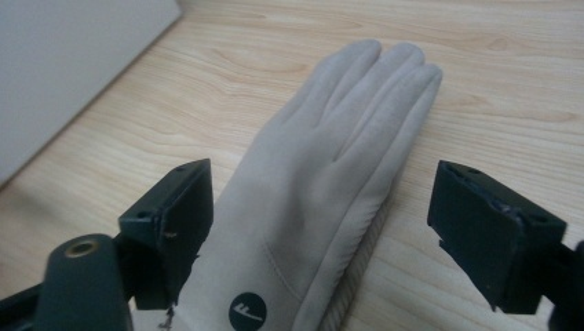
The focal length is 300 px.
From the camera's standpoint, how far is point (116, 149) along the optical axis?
231mm

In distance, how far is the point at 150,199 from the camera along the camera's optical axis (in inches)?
2.87

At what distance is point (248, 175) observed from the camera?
15.1 cm

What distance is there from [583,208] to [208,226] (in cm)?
17.7

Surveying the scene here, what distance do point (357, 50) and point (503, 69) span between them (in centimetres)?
10.5

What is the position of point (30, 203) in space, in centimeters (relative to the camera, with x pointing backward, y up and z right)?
(-21.6, -2.8, -19.0)

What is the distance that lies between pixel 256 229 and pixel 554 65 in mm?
223

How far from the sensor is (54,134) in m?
0.247

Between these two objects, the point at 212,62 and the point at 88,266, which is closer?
the point at 88,266

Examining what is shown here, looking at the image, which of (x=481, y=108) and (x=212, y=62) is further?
(x=212, y=62)

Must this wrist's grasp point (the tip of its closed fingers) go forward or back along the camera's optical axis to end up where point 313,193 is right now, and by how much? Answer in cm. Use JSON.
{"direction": "forward", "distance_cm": 3.4}

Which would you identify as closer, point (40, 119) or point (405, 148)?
point (405, 148)

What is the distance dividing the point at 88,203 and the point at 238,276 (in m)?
0.158

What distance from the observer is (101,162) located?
0.226 meters

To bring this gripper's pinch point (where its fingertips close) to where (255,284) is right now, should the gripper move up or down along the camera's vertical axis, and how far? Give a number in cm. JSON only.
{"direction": "down", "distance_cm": 3.6}

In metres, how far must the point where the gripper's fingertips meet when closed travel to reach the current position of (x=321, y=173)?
0.039

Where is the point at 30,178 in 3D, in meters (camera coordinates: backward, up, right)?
(-0.230, -0.010, -0.202)

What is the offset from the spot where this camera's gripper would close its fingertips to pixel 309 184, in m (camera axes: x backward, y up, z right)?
(-0.036, -0.003, 0.000)

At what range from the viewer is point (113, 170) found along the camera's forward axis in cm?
22.0

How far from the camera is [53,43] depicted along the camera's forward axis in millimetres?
229

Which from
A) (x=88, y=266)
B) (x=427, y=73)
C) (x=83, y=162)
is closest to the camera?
(x=88, y=266)

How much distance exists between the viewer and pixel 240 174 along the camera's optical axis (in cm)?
15.6

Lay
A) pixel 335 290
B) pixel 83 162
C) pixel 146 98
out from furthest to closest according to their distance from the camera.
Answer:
pixel 146 98 > pixel 83 162 > pixel 335 290

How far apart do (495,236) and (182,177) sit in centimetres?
8.2

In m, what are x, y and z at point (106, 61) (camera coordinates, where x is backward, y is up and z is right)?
(-0.267, 0.093, -0.166)

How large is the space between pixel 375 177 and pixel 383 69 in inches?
2.74

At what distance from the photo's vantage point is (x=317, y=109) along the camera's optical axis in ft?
0.558
